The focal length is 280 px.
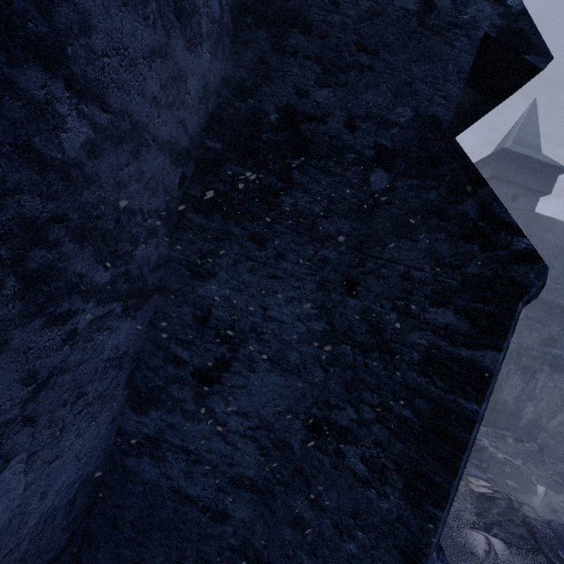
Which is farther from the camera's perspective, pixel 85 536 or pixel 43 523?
pixel 85 536

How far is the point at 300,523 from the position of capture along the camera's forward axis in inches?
114

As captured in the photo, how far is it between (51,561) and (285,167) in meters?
4.62

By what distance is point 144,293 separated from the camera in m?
2.89

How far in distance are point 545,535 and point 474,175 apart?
27.7ft

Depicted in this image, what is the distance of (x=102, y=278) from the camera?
7.13 feet

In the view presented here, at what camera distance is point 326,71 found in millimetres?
2924

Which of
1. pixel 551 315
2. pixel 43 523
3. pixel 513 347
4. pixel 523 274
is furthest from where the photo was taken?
pixel 551 315

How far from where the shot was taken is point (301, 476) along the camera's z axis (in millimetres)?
2973

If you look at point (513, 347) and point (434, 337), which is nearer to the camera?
point (434, 337)

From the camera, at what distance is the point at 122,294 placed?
8.19ft

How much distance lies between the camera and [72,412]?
2348 millimetres

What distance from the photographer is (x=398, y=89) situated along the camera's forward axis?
2889 mm

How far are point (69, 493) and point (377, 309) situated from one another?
3467 millimetres

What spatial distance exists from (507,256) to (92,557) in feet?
18.1

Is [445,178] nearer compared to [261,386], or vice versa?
[445,178]

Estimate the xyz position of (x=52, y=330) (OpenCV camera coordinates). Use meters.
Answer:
(-1.50, 0.31, 1.85)

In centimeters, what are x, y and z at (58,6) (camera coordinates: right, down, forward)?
(-101, -124, 127)

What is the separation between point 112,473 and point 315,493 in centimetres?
240

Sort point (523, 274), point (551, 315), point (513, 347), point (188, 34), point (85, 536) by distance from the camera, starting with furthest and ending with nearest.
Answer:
point (551, 315) > point (513, 347) > point (85, 536) > point (188, 34) > point (523, 274)

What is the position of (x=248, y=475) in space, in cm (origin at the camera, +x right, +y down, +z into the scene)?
(-38, 221, 323)

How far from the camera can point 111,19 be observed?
155cm

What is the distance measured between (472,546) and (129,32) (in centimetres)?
890
